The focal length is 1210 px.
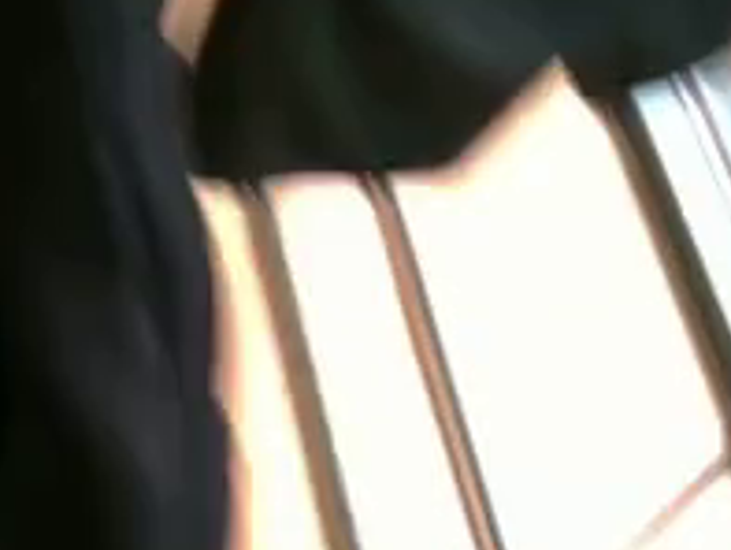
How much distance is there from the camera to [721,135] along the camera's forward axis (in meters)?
1.667

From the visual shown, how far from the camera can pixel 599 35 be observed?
78.5 centimetres

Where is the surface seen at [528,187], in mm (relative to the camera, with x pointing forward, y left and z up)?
(1624, -220, 114)

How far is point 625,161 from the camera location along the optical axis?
5.538 feet

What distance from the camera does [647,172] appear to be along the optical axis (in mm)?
1676

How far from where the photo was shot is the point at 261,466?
4.359 ft

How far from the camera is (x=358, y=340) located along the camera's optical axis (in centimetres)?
144.1

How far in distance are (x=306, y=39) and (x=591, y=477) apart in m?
0.837

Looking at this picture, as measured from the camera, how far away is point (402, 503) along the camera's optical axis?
1.339 meters

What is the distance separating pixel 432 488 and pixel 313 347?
0.220m

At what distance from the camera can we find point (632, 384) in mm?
1485

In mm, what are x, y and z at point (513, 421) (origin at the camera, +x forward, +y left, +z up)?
(1424, -178, -177)

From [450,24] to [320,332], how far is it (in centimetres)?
74.1

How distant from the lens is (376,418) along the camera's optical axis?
1.389m

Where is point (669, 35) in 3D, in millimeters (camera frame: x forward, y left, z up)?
(805, -201, 156)

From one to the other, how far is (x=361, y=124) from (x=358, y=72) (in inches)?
1.86
